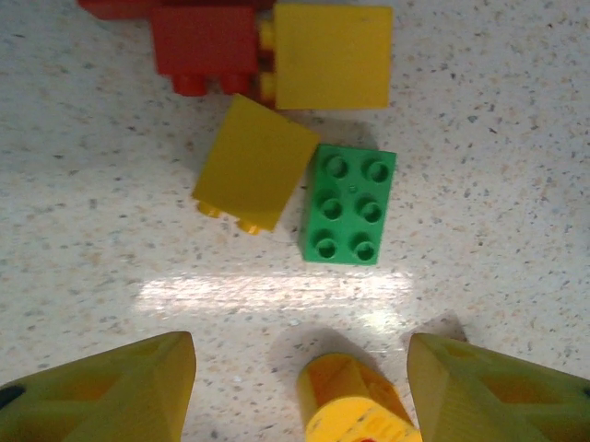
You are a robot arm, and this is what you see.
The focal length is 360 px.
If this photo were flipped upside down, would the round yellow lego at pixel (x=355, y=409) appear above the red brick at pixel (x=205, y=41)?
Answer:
yes
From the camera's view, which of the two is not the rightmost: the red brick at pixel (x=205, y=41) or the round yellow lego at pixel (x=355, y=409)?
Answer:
the red brick
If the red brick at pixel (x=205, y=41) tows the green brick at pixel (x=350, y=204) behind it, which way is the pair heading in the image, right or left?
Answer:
left
